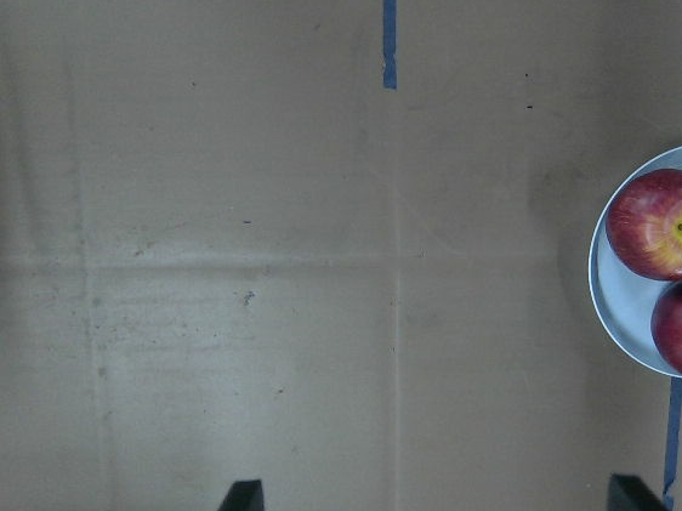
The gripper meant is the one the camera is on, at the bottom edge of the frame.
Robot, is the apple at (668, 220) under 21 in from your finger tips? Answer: Yes
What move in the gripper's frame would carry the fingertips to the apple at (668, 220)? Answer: 6.8 in to the right, 3.3 in up, 8.9 in forward
